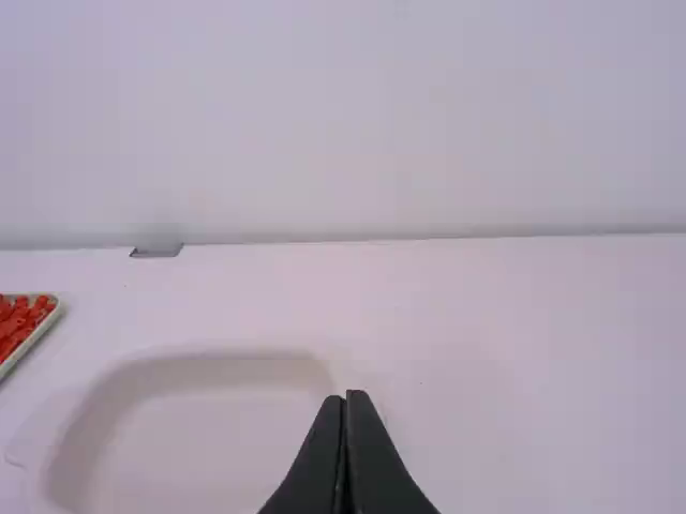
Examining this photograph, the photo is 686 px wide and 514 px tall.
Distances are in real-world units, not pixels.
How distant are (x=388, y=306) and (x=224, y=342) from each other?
171 mm

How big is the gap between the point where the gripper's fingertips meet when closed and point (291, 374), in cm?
26.2

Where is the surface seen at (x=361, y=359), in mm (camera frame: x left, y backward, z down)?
(-16, -382, 88)

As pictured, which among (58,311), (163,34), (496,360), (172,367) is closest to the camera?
(172,367)

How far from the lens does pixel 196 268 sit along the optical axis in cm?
52.3

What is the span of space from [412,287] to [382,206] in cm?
14.9

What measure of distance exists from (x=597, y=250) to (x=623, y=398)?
0.889 ft

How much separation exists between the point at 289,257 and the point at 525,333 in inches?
11.49

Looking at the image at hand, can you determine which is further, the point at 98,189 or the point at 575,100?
the point at 98,189

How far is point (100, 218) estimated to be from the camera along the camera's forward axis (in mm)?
583

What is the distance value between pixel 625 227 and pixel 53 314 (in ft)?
2.425

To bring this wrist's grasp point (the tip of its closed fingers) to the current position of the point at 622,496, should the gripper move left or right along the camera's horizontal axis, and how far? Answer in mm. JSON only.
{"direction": "right", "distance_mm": 179}

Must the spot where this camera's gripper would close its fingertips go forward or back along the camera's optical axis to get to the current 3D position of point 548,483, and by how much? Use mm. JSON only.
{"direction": "forward", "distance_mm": 182}

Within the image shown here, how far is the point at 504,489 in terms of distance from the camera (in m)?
0.274

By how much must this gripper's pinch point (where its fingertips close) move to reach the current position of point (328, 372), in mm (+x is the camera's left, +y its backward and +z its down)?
(13, -236, 52)

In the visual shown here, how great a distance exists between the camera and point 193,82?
498 millimetres

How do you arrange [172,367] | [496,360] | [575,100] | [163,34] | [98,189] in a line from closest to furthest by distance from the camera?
[172,367]
[496,360]
[163,34]
[575,100]
[98,189]

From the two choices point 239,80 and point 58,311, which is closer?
point 58,311

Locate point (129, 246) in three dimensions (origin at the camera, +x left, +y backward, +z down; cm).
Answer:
(31.1, -60.4, -2.2)

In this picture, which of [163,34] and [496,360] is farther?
[163,34]

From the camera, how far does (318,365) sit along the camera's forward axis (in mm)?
337

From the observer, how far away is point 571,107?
0.522 metres

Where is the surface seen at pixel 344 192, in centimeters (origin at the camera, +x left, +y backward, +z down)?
(0.0, -57.1, -9.5)

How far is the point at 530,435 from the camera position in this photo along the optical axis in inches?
12.20

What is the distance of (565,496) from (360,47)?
18.51 inches

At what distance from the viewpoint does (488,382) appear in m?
0.355

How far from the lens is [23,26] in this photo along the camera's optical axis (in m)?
0.465
